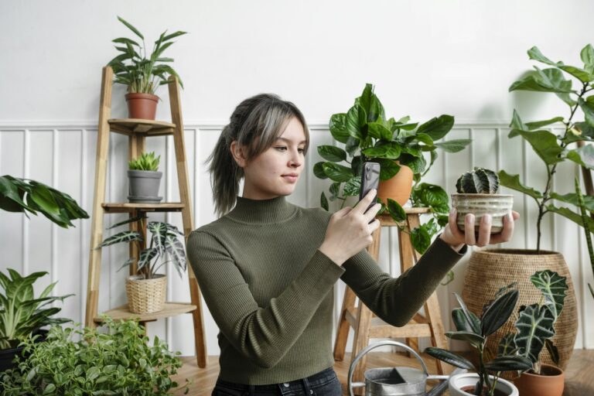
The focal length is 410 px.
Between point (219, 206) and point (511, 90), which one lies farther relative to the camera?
point (511, 90)

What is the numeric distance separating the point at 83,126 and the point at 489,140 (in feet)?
7.03

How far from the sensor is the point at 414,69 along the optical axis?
218 cm

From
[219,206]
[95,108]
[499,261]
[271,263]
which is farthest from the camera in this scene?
[95,108]

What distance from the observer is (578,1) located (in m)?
2.23

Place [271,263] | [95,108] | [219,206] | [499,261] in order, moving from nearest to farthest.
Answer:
[271,263]
[219,206]
[499,261]
[95,108]

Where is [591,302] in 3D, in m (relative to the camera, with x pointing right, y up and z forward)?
(1.56, -0.56, 2.16)

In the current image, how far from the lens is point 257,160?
103cm

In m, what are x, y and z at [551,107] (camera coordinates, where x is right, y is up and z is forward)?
(1.37, 0.49, 2.19)

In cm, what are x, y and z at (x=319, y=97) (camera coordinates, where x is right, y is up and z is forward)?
(12, 54, 216)

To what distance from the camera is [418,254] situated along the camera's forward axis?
1778mm

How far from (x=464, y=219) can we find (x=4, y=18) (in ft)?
8.20

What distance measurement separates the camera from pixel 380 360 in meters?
2.02

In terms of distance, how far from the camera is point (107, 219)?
6.85 feet

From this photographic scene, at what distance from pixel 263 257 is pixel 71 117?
64.2 inches

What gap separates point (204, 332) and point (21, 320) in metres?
0.77

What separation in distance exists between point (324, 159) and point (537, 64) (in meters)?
1.27

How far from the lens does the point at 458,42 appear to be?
2.20 metres

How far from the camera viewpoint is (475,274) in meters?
1.86

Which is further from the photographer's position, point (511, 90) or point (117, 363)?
point (511, 90)

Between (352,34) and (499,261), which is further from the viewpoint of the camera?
(352,34)

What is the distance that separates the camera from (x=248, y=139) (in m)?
1.04

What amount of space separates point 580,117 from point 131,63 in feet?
7.90
